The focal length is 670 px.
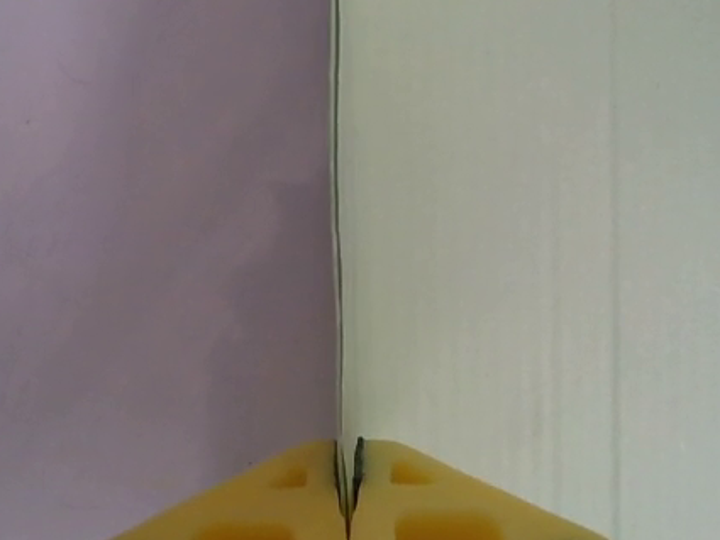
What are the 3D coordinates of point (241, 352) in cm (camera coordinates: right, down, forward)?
(-2.1, 1.5, 12.1)

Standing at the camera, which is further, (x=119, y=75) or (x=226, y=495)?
(x=119, y=75)

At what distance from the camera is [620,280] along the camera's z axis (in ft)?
0.395

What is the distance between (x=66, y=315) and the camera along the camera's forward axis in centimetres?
11.9

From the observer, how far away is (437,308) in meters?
0.120

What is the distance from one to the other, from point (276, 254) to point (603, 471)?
70 millimetres

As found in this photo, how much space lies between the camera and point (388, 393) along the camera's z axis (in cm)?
12.0

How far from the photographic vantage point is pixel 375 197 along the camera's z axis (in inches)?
4.64

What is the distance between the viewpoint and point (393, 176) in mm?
118

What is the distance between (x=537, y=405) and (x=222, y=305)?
0.194ft

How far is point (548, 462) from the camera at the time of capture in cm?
12.2

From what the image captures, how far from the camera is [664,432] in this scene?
0.122 metres

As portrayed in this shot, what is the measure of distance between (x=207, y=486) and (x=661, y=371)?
84 mm

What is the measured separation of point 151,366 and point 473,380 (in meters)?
0.058

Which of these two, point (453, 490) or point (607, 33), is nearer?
point (453, 490)

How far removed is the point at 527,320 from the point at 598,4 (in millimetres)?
58

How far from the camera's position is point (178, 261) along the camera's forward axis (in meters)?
0.119

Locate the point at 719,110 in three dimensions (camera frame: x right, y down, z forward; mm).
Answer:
(64, -28, 119)

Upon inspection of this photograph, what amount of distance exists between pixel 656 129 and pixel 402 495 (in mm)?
81

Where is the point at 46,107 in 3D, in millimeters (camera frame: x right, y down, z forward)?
(-56, -29, 116)
